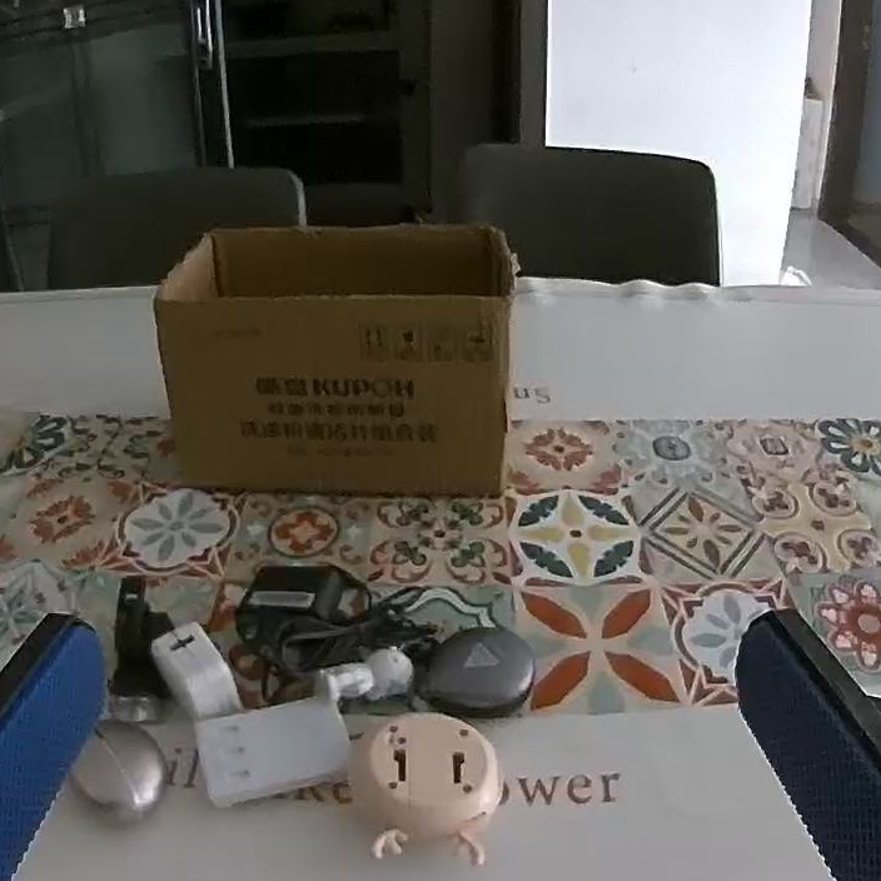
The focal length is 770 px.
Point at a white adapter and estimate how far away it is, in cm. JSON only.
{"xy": [278, 748], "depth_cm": 34.8}
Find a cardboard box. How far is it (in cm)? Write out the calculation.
Pixel: (327, 358)
Endpoints: (160, 351), (508, 362)
Apparent size = √((508 − 160)² + (362 − 351)²) = 348 px
True size ≈ 22.8 cm
Depth = focal length × true size ÷ apparent size = 770 × 22.8 ÷ 348 = 50.4 cm
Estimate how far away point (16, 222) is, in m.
1.856
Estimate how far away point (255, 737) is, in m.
0.354
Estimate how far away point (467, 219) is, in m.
1.042
